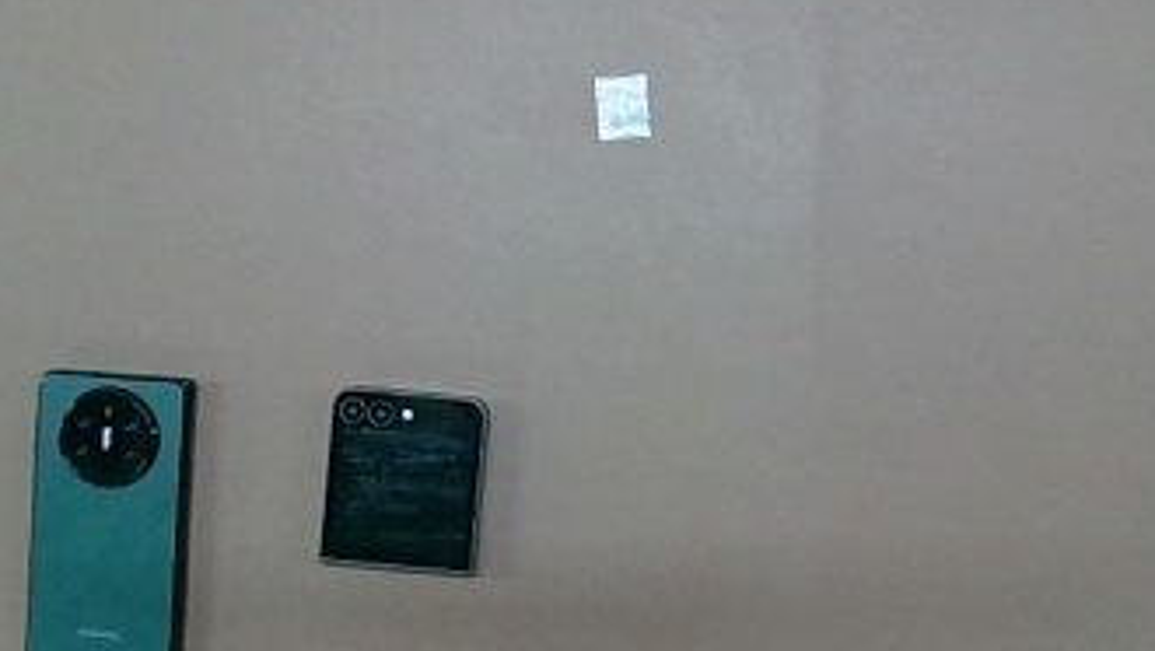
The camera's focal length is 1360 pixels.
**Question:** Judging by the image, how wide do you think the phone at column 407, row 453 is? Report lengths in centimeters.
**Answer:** about 7.2 centimetres

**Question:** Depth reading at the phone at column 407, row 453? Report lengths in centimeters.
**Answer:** about 63.5 centimetres

